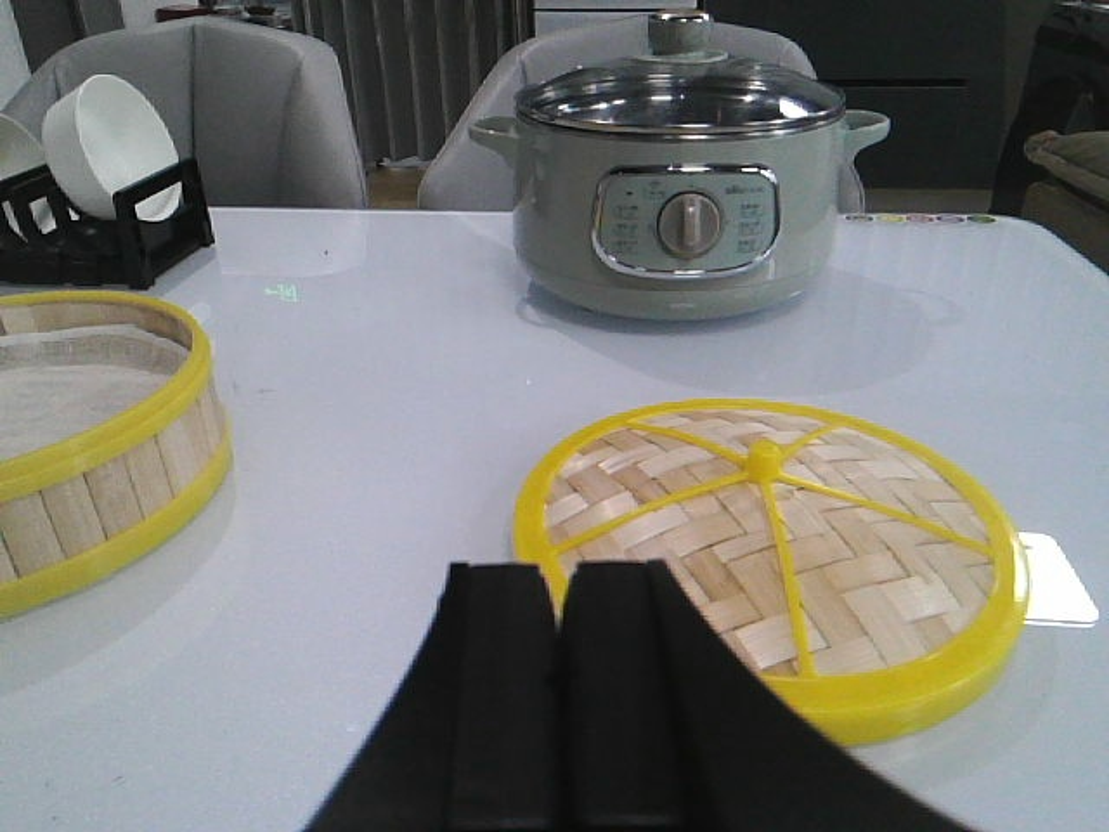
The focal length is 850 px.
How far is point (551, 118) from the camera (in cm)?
56.6
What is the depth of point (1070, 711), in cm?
31.2
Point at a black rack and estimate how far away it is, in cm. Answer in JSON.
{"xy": [125, 250], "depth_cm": 66.8}
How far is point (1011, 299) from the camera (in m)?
0.65
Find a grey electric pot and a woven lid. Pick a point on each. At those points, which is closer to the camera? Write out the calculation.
Grey electric pot: at (680, 165), depth ≈ 53.4 cm
Woven lid: at (849, 562), depth ≈ 33.5 cm
Depths: 33.5 < 53.4
Closer: woven lid
